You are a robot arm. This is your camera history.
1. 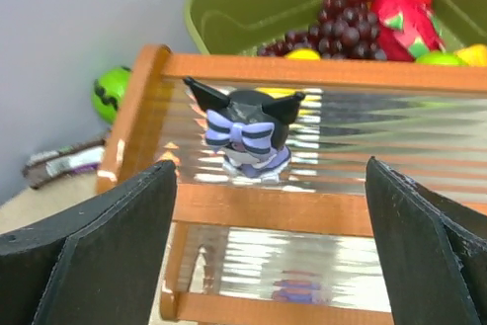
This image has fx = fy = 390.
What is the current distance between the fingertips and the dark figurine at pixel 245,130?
20 mm
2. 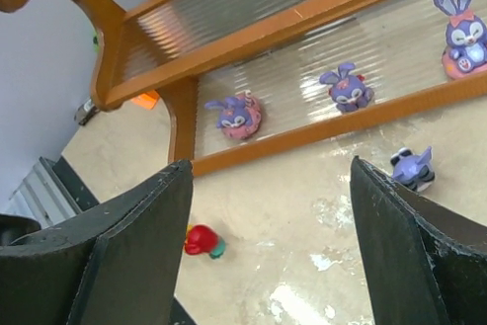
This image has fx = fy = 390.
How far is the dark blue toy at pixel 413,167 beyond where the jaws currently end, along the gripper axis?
114 mm
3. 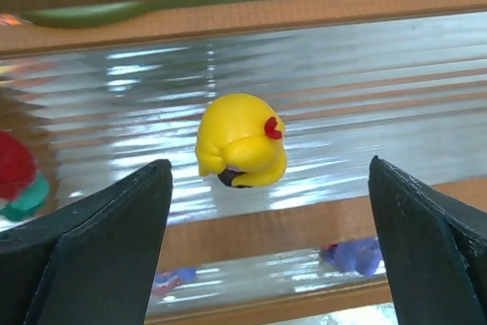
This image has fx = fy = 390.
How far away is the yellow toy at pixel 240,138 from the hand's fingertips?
16 mm
